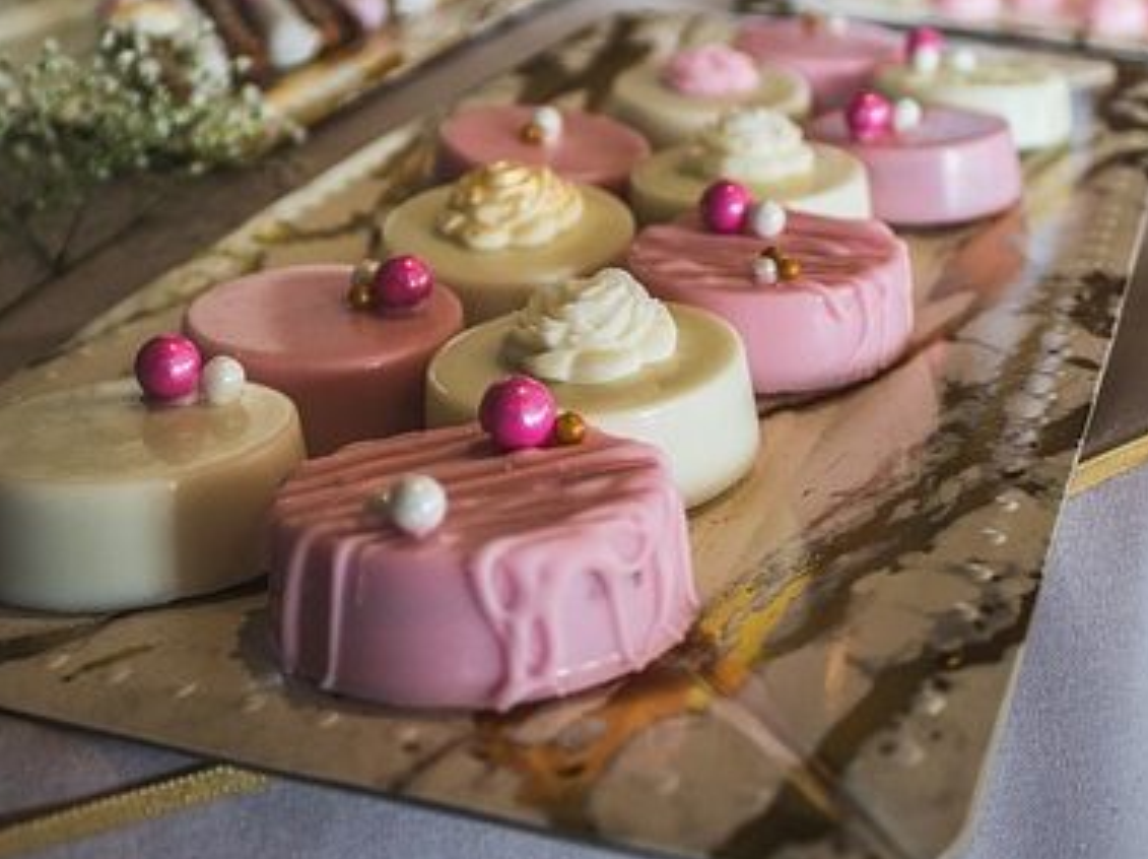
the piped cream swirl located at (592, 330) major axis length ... 2.7 centimeters
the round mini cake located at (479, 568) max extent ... 5.8 centimeters
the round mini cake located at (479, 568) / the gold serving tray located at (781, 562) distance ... 6.5 centimeters
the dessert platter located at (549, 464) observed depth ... 45.4 centimeters
